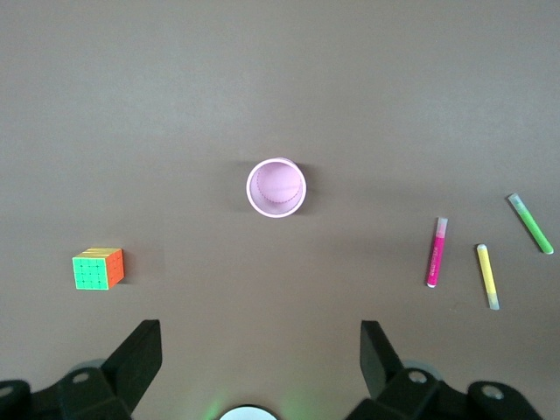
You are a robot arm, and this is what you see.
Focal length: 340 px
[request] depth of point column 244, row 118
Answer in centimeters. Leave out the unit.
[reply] 58.6
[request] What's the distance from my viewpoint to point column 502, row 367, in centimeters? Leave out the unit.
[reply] 66.8
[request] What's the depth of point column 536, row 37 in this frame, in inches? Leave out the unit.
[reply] 21.4
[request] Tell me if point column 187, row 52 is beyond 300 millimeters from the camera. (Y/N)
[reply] Y
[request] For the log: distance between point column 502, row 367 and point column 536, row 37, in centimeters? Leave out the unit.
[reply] 60.5
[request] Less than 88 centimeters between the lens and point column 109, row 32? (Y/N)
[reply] Y
